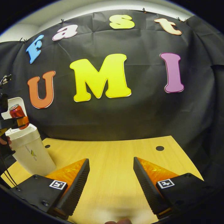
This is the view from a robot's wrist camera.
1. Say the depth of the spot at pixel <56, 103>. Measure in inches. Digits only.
24.6
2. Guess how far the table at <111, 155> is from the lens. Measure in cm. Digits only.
55.2
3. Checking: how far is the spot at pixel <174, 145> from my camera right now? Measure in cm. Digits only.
55.0
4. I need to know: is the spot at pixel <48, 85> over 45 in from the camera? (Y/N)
N.
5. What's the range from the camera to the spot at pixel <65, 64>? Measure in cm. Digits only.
55.4
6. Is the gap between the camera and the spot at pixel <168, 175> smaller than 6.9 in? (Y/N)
Y.
